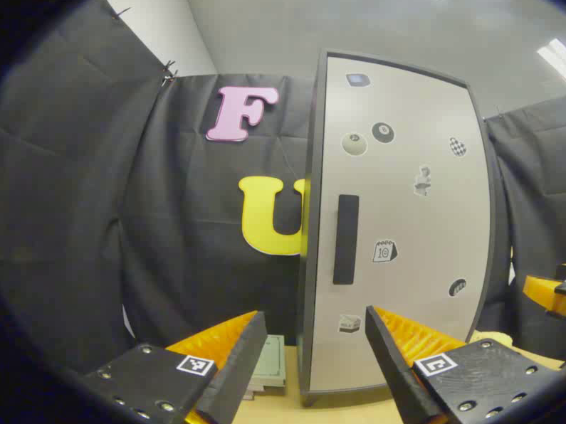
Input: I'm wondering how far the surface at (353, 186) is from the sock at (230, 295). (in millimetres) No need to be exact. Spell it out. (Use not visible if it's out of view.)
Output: not visible
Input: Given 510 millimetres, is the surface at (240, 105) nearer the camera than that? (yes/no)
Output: no
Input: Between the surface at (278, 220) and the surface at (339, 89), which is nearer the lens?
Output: the surface at (339, 89)
